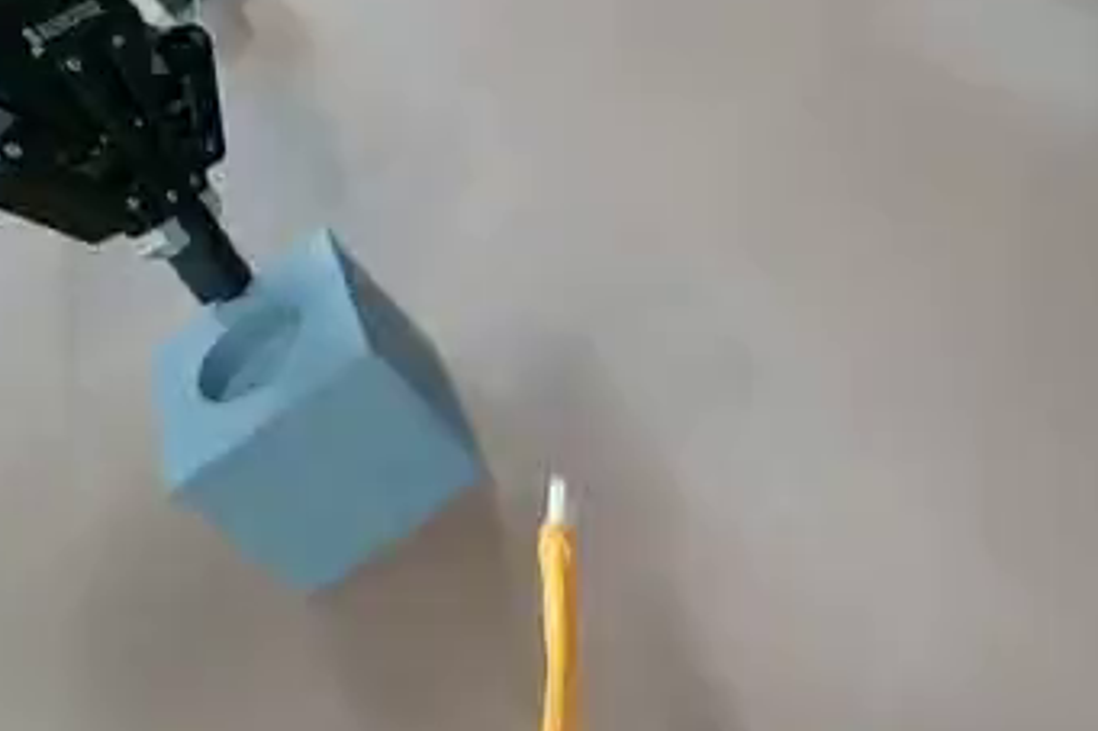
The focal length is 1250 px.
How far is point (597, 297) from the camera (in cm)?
51.9
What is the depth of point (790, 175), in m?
0.508
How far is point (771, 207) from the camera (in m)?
0.501
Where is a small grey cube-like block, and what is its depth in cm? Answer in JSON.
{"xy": [310, 417], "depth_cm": 43.7}
